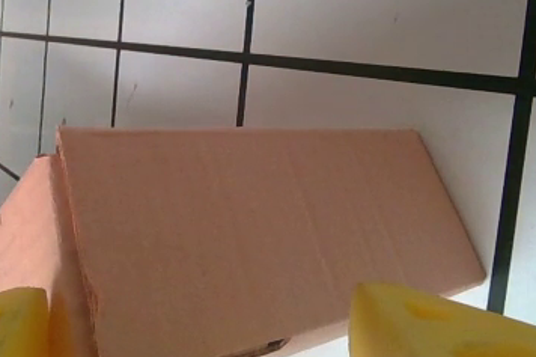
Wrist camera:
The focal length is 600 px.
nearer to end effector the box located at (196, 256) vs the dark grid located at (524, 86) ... The box.
